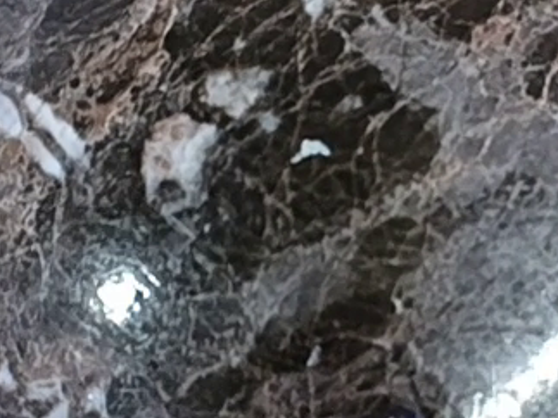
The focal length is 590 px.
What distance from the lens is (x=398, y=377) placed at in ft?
0.33

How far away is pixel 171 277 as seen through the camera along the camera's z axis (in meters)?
0.10

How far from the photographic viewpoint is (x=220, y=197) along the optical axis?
99 millimetres

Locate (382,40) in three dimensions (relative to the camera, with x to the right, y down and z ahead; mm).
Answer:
(16, -28, 94)

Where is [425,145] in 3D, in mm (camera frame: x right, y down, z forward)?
(24, -11, 95)

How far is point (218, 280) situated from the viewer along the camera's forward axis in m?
0.10

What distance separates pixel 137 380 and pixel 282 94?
0.06 meters

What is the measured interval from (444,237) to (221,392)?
4.8 cm

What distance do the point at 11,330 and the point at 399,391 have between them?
0.07m

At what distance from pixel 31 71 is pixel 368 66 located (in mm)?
59

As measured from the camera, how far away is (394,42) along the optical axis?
9.4cm

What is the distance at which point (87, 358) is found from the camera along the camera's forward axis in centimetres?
10.4

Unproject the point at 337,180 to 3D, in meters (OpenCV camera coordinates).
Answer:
(0.010, -0.005, 0.097)

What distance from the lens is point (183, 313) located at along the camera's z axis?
0.334 ft

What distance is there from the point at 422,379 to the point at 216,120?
57mm

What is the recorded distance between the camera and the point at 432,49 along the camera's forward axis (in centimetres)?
9.3

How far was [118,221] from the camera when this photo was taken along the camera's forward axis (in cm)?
10.1

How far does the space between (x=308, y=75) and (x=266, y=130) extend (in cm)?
1.1
